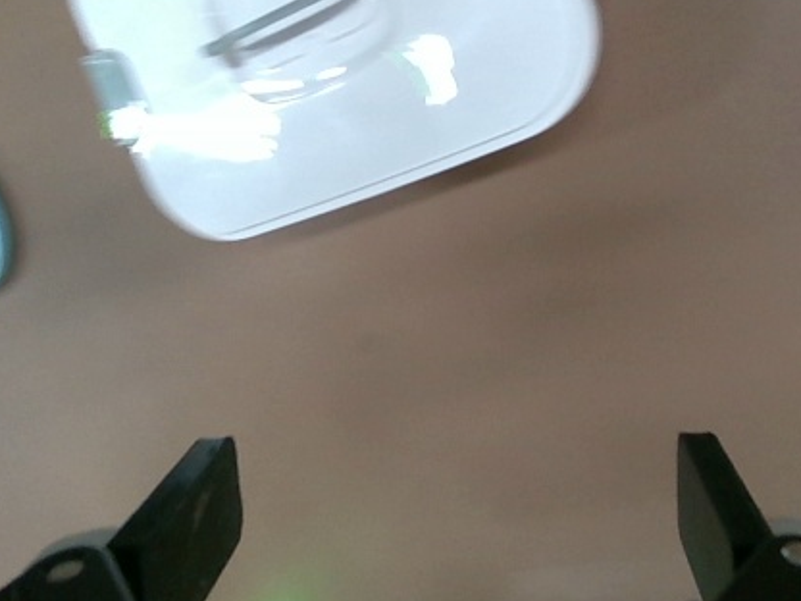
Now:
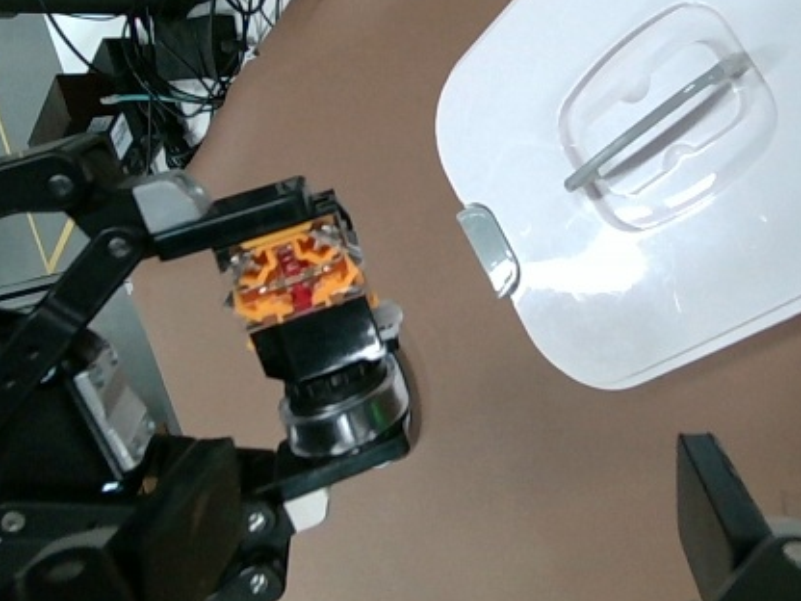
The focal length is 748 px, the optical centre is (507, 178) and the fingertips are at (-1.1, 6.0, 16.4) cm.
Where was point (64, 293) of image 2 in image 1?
out of view
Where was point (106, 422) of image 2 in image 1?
out of view
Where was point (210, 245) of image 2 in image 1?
out of view
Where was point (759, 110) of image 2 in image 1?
[385, 19]
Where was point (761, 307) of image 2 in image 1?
[362, 181]
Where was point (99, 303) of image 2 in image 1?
out of view
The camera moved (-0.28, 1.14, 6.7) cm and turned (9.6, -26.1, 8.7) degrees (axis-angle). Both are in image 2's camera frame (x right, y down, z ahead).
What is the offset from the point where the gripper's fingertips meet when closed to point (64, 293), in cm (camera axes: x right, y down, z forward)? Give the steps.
Same point in image 1: out of view, so can't triangulate
Depth ≈ 17.6 cm
Right of the camera = (x − centre x) × depth ÷ focal length = (64 − 507) × 17.6 ÷ 748 = -10.4 cm
Down from the camera = (y − centre y) × depth ÷ focal length = (293 − 178) × 17.6 ÷ 748 = 2.7 cm
Offset = (right, down, depth) − fingertips = (-10.4, 2.7, 17.6) − (-1.1, 6.0, 16.4) = (-9.3, -3.3, 1.2) cm
Between the fingers? no
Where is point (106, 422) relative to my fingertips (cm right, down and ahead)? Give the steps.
Same point in image 1: out of view, so can't triangulate
Depth ≈ 19.1 cm
Right of the camera = (x − centre x) × depth ÷ focal length = (106 − 507) × 19.1 ÷ 748 = -10.2 cm
Down from the camera = (y − centre y) × depth ÷ focal length = (422 − 178) × 19.1 ÷ 748 = 6.2 cm
Offset = (right, down, depth) − fingertips = (-10.2, 6.2, 19.1) − (-1.1, 6.0, 16.4) = (-9.1, 0.2, 2.7) cm
Between the fingers? no
